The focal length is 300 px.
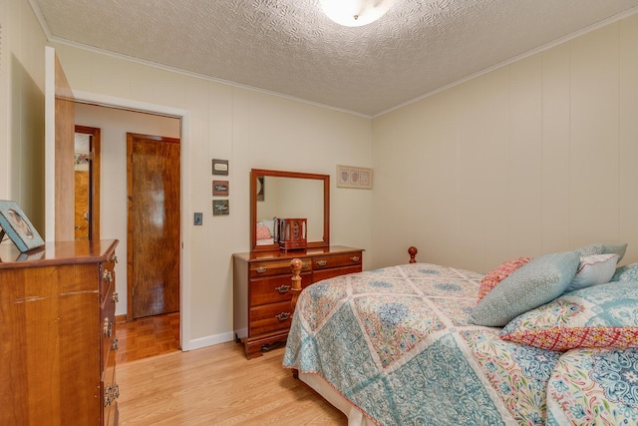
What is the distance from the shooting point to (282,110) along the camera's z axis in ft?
10.7

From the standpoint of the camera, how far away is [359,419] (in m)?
1.57

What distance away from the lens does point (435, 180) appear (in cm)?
315

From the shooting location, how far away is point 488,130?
2699 mm

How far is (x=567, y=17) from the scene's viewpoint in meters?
1.97

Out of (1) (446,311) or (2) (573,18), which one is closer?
(1) (446,311)

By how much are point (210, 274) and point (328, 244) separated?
1342mm

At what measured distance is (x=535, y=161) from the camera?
2395 millimetres

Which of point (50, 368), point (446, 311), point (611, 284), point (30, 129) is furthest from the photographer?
point (30, 129)

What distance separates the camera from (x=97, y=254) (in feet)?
3.52

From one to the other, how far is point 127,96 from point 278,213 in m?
1.67

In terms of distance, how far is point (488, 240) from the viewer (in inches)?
106

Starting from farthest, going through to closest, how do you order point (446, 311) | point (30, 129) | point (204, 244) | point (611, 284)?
point (204, 244)
point (30, 129)
point (446, 311)
point (611, 284)

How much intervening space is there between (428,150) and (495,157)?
716mm

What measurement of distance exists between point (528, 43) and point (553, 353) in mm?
2277

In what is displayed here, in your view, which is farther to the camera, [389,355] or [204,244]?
[204,244]

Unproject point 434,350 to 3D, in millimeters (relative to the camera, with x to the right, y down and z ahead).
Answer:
(494, 590, 1288)

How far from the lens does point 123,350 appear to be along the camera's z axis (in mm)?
2758

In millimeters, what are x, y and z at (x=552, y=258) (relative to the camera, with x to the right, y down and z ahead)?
(1030, 202, 1324)

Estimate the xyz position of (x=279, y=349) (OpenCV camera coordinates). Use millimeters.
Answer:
(-362, 1255, 2762)

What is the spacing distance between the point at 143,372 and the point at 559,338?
107 inches

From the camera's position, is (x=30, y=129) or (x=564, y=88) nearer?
(x=30, y=129)

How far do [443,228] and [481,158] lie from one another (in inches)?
30.5
